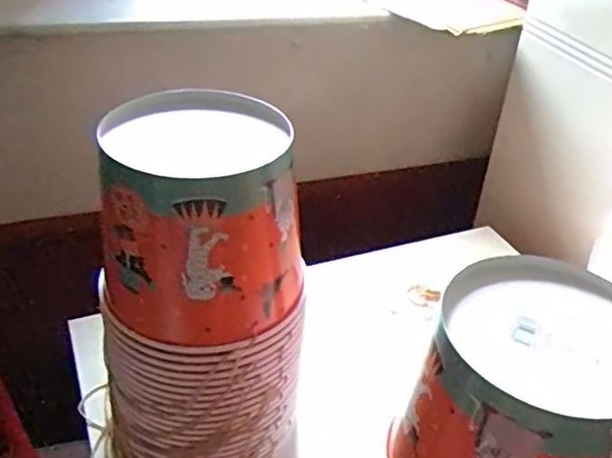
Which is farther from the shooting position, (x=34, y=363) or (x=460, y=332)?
(x=34, y=363)

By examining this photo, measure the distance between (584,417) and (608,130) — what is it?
833 mm

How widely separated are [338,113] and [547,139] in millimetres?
356

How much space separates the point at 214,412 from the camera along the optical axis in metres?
0.486

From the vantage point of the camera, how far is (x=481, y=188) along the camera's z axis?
3.533 feet

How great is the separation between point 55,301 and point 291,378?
0.568 meters

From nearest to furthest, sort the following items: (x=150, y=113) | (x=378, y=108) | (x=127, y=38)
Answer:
(x=150, y=113) → (x=127, y=38) → (x=378, y=108)

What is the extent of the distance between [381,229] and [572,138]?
0.354 meters

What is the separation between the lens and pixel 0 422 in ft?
3.193

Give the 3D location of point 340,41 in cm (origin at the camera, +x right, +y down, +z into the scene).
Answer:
(5.0, -26.6, 88.4)

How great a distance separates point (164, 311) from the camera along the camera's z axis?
0.437 metres

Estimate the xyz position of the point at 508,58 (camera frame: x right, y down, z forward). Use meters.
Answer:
(0.328, -0.276, 0.992)

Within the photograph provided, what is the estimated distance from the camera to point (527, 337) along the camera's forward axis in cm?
35.2

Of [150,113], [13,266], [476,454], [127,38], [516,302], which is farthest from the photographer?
[13,266]

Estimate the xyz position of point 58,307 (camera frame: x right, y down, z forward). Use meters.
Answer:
(-0.373, 0.119, 0.969)

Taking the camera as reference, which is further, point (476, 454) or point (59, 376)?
point (59, 376)

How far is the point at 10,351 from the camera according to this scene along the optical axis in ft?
3.183

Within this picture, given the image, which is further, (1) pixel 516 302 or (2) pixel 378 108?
(2) pixel 378 108

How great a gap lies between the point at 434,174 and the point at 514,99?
0.185 m

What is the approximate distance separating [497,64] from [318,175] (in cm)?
35.0

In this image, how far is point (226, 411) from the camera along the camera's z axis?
488 millimetres

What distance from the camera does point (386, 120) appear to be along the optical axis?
104.1cm

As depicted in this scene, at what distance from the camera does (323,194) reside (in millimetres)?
1031
